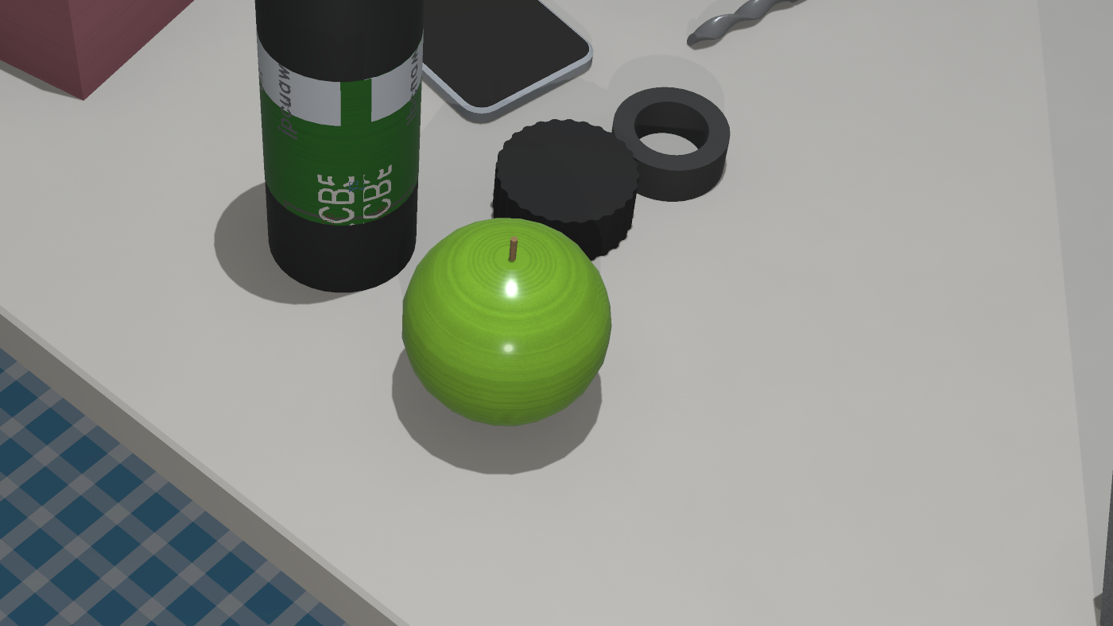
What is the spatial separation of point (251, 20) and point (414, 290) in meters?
0.222

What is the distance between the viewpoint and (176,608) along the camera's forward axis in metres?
1.355

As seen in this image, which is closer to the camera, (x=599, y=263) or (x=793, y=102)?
(x=599, y=263)

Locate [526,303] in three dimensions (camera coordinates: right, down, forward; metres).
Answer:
(-0.011, -0.003, 0.668)

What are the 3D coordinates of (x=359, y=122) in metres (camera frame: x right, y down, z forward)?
(-0.071, -0.069, 0.682)

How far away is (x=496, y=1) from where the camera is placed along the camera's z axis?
2.821 ft

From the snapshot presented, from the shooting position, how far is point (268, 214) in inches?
29.45

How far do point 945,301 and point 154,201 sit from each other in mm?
327

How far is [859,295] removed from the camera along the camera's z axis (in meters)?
0.775

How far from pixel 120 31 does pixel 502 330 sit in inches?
10.10

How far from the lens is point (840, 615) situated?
2.220ft

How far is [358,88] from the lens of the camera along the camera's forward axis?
0.669 meters

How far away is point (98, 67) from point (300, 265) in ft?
0.468

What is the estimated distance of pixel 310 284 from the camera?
0.753 m

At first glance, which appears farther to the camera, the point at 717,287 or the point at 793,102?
the point at 793,102

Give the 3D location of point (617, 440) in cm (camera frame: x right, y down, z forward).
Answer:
(2.3, 4.8, 71.8)

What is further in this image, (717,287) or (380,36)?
(717,287)

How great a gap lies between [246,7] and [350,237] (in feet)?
0.585

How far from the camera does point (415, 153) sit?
2.373ft

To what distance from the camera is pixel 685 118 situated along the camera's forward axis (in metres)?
0.816

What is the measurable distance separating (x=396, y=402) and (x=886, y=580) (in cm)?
19.5

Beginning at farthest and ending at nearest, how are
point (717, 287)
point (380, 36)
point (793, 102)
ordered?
point (793, 102) > point (717, 287) > point (380, 36)

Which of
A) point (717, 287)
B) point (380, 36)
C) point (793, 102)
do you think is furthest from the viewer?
point (793, 102)
